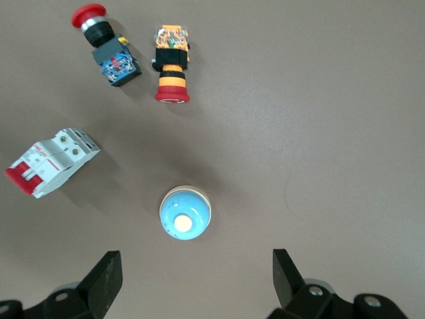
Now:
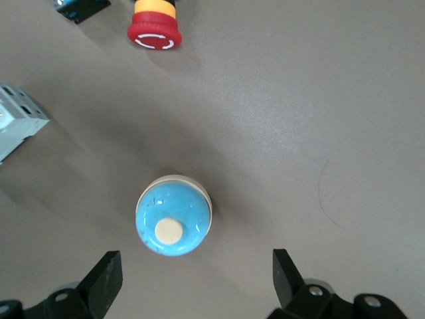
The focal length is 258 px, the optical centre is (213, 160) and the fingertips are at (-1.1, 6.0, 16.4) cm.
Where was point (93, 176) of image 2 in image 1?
[129, 187]
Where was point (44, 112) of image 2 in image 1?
[96, 145]
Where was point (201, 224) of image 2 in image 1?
[204, 218]
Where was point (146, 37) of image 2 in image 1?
[166, 100]
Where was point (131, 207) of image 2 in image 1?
[155, 207]
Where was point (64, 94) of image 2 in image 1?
[110, 132]
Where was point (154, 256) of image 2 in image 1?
[173, 240]
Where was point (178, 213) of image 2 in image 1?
[188, 211]
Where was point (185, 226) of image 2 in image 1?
[193, 220]
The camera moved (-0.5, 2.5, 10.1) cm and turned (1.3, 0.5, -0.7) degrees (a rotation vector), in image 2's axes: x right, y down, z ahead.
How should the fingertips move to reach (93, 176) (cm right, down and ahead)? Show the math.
In image 1: (129, 187)
Lens distortion: small
Corrected for the turn = (129, 187) rotated by (-1.3, -0.5, 0.7) degrees = (126, 192)
Shift in x = 126 - 93 = 33 px
Pixels from centre = 126 - 213 = -87 px
Depth = (focal length * move right - pixels from centre * move ahead) / shift = (258 * (-0.5) - (-87) * 10.1) / 33 = (-129 - (-878.7)) / 33 = 749.7 / 33 = 22.7 cm
Right of the camera = (x - centre x) * depth / focal length = (93 - 213) * 22.7 / 258 = -10.6 cm
Down from the camera = (y - centre y) * depth / focal length = (176 - 160) * 22.7 / 258 = 1.4 cm
From the fingertips = (right, down, depth) - fingertips = (-10.6, 1.4, 22.7) - (-1.1, 6.0, 16.4) = (-9.5, -4.6, 6.3) cm
Is that point where the fingertips would close? no
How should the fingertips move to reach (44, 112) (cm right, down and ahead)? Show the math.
In image 1: (96, 145)
Lens distortion: small
Corrected for the turn = (96, 145) rotated by (-1.3, -0.5, 0.7) degrees = (94, 149)
Shift in x = 94 - 44 = 50 px
Pixels from centre = 94 - 213 = -119 px
Depth = (focal length * move right - pixels from centre * move ahead) / shift = (258 * (-0.5) - (-119) * 10.1) / 50 = (-129 - (-1201.9)) / 50 = 1072.9 / 50 = 21.5 cm
Right of the camera: about -14.4 cm
Down from the camera: about -4.0 cm
From the fingertips = (right, down, depth) - fingertips = (-14.4, -4.0, 21.5) - (-1.1, 6.0, 16.4) = (-13.3, -10.0, 5.1) cm
Is that point where the fingertips would close? no
